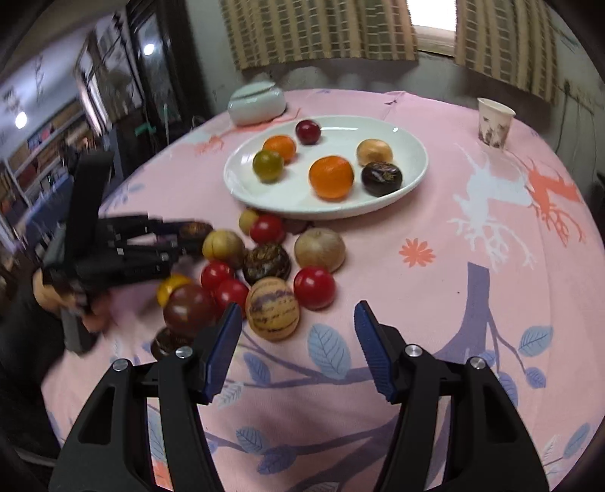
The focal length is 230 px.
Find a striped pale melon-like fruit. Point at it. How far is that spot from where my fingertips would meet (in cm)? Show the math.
Where the fingertips would meet: at (301, 311), depth: about 12.9 cm
Striped pale melon-like fruit: at (272, 314), depth: about 13.9 cm
Ahead = object depth - fingertip depth = 13.9 - 12.9 = 1.0 cm
Right of the fingertips: about -1.8 cm
Down from the fingertips: about 0.5 cm
Distance = sqrt(ahead^2 + right^2 + down^2) = sqrt(1.0^2 + (-1.8)^2 + 0.5^2) = 2.1 cm
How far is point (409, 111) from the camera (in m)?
0.381
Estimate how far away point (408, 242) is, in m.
0.195
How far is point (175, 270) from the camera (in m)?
0.224
